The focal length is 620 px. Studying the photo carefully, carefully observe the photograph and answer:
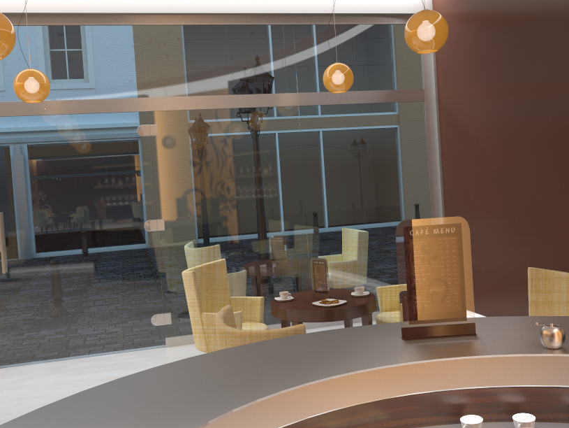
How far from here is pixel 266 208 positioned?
6829 mm

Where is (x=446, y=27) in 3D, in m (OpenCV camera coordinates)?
(1.09, -1.26, 4.17)

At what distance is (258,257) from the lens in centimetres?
683

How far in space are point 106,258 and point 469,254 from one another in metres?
4.94

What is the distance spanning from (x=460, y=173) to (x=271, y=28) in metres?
2.62

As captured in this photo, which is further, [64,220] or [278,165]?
[278,165]

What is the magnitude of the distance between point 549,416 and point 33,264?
5381 mm

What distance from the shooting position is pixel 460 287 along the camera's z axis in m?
2.17

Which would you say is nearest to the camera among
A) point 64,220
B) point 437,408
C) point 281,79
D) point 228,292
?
point 437,408

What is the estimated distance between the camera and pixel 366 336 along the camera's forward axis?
2.24 metres

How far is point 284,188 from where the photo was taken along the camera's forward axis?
687cm

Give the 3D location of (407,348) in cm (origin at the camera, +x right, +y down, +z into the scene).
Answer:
(40, 44, 205)

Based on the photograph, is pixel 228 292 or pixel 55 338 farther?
pixel 55 338

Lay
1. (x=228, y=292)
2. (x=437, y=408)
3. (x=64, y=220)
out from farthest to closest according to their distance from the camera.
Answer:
(x=64, y=220) → (x=228, y=292) → (x=437, y=408)

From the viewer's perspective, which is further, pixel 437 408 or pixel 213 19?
pixel 213 19

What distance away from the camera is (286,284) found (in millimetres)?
6917

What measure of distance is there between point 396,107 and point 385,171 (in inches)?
29.8

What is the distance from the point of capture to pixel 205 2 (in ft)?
21.3

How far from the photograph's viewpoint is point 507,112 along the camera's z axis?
594 centimetres

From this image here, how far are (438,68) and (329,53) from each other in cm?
129

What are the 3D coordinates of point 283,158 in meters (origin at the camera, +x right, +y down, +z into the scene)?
(-0.01, -0.62, 6.86)

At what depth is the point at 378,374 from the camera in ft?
6.14

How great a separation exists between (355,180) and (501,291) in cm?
197
